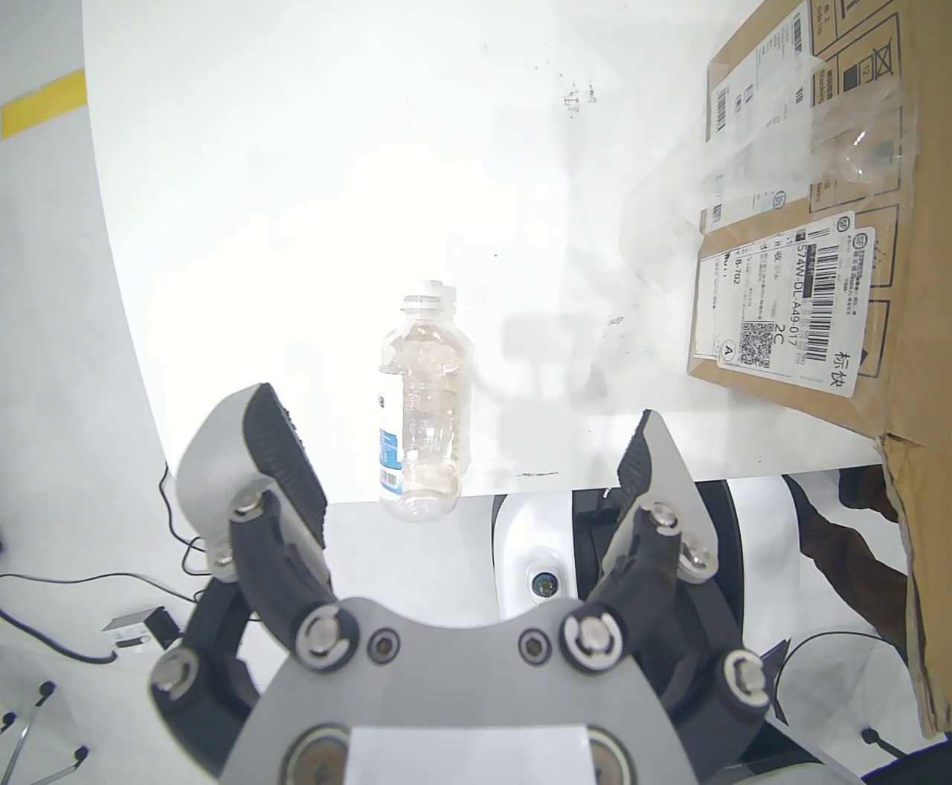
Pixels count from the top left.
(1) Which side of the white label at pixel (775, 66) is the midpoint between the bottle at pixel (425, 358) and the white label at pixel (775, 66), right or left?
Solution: Left.
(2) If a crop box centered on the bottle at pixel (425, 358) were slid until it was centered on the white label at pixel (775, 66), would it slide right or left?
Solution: Right.
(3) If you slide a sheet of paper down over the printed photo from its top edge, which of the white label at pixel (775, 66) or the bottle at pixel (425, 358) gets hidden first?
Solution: The white label.
